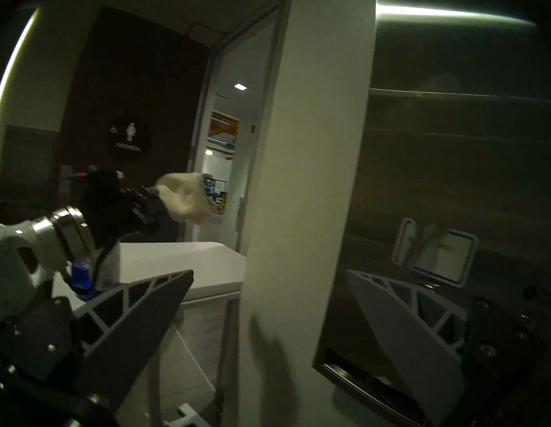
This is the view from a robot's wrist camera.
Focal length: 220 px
The surface at [105, 100] appears at a camera distance of 125.0 centimeters.
The distance between the lens and the surface at [252, 60] is 219.3 centimeters.
Seen from the camera, the surface at [288, 303] lies at a depth of 45.3 centimeters.
The surface at [362, 161] sits 30.2 centimeters from the camera.
Looking through the camera, the surface at [156, 45] is about 138.0 centimeters away.
The surface at [255, 400] sits 49.6 centimeters from the camera.
